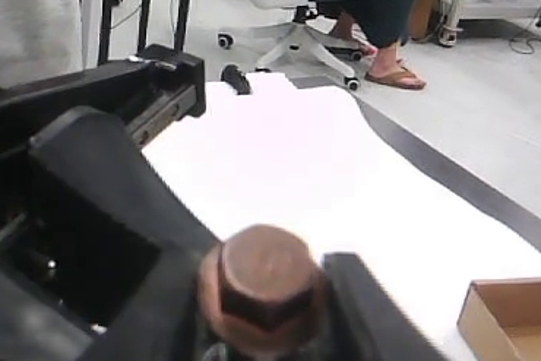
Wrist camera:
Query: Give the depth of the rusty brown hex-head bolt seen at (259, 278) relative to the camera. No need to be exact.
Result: Somewhere near 10 centimeters.
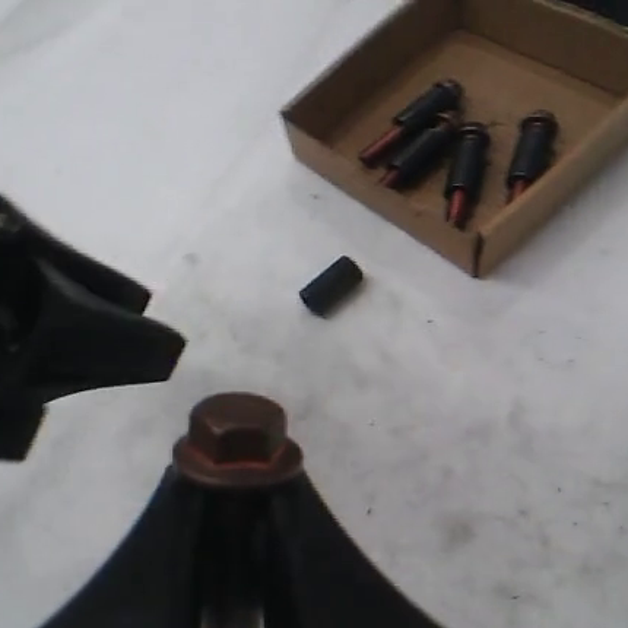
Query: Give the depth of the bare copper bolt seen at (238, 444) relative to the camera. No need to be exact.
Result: Somewhere near 11 centimeters.
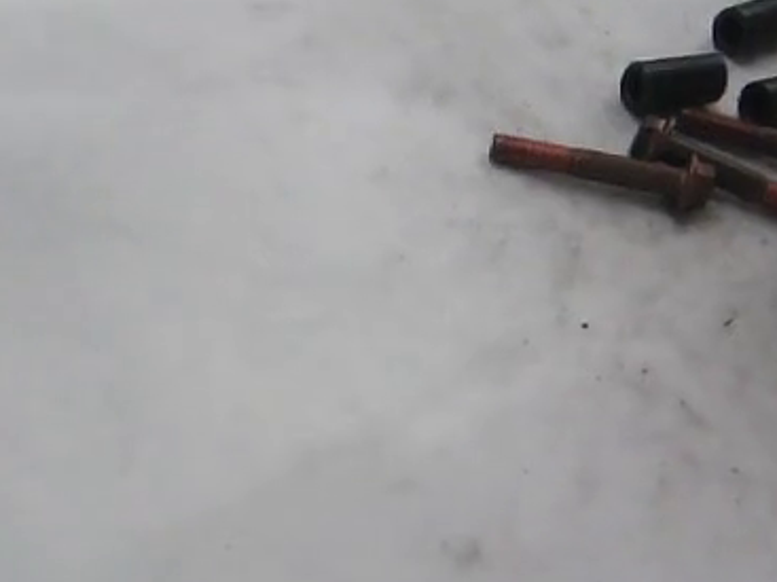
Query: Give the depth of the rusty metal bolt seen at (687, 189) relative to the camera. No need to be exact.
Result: Somewhere near 35 centimeters.
